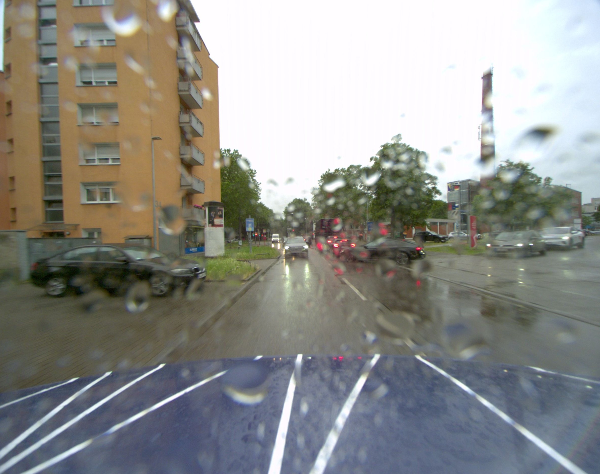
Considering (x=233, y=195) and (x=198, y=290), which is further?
(x=233, y=195)

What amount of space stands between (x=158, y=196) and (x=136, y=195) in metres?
1.36

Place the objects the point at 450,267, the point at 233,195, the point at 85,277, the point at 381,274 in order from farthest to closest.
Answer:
the point at 233,195, the point at 450,267, the point at 381,274, the point at 85,277

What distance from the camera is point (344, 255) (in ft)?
45.4

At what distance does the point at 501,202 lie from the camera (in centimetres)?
2426

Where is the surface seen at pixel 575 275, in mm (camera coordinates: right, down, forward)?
(9441, 1328, 7808)

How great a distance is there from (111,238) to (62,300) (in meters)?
12.6

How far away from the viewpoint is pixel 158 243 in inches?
660

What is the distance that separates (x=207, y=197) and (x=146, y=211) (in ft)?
31.7

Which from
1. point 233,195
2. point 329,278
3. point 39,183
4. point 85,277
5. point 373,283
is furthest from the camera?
point 233,195

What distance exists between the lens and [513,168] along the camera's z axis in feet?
81.8

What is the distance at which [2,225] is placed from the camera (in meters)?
17.1

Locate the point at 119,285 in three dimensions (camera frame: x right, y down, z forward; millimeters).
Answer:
(-4625, 1255, 5874)

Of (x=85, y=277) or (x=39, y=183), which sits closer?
(x=85, y=277)

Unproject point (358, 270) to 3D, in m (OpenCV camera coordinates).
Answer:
(2.92, 1.66, 11.45)

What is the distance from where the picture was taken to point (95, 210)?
1630cm

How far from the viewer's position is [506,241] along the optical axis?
1206 centimetres

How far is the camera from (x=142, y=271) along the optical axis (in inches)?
235

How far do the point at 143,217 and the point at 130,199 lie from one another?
1580 millimetres

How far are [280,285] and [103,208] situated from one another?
16.1 meters

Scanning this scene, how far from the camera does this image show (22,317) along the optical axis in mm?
5032

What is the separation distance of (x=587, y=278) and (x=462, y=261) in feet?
18.8

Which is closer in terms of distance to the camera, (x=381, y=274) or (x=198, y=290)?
(x=198, y=290)
